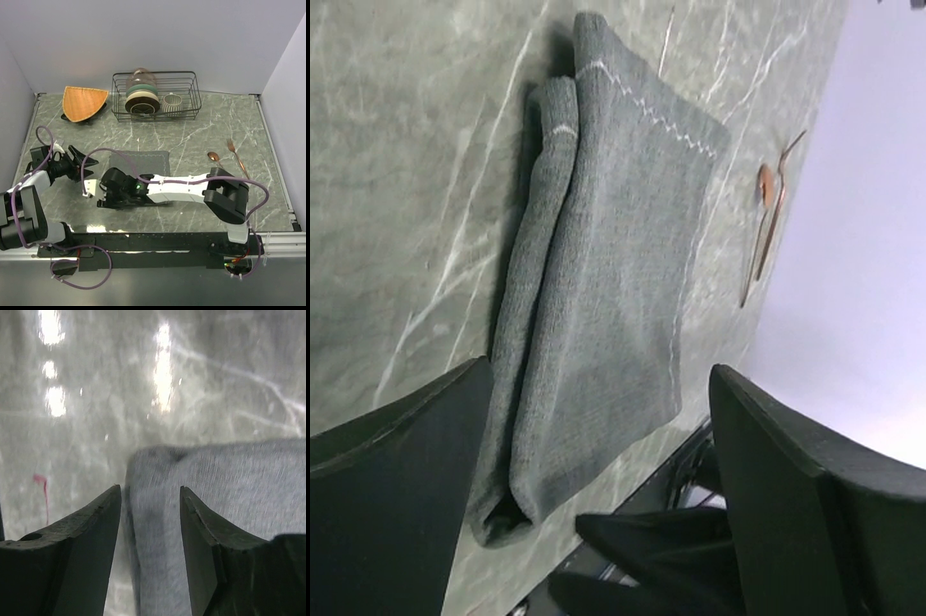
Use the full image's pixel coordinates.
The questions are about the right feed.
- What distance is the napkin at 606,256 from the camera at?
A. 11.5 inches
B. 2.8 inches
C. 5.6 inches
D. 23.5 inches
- A
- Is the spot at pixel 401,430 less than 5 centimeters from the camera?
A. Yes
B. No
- B
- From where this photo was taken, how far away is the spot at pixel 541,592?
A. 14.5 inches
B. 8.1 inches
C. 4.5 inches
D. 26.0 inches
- A
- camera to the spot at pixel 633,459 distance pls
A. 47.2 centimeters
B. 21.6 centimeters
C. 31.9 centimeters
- A
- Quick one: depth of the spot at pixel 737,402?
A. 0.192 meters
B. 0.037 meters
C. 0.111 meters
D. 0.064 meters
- C
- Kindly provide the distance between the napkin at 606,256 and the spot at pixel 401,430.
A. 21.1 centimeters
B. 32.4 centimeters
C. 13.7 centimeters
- A
